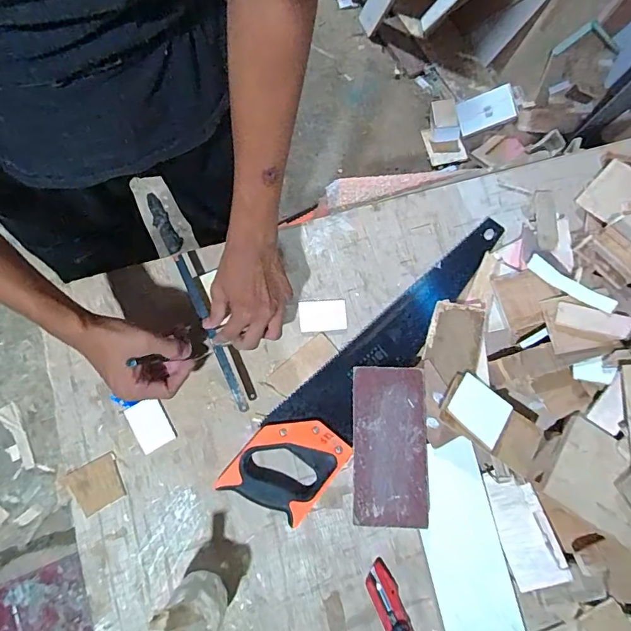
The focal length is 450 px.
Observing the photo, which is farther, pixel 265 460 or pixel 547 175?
pixel 547 175

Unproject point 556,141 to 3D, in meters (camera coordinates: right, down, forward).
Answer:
(0.738, -0.535, 1.383)

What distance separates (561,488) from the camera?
54.8 cm

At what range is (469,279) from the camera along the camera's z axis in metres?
0.653

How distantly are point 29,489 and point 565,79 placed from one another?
1.898 metres

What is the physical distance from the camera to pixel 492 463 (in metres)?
0.581

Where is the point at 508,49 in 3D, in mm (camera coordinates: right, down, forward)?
(631, -868, 1474)

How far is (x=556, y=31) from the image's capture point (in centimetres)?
133.3

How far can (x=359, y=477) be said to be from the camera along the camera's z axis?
1.839 feet

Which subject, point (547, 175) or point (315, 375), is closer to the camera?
point (315, 375)

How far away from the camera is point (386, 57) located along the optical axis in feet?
5.021

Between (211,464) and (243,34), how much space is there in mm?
480

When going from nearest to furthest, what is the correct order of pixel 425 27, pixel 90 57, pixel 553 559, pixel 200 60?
pixel 90 57, pixel 200 60, pixel 553 559, pixel 425 27

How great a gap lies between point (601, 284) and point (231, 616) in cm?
64.7

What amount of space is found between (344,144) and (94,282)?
3.456 ft

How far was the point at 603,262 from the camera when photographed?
2.024 feet

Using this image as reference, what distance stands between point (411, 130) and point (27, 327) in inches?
51.67

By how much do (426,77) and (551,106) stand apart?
1.344 ft

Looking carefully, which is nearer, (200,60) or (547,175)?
(200,60)

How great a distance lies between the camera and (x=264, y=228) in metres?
0.496

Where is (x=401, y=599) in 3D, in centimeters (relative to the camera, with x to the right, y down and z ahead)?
(10.9, 35.8, 57.0)

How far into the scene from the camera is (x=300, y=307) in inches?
24.87

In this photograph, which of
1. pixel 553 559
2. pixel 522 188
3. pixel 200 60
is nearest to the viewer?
pixel 200 60
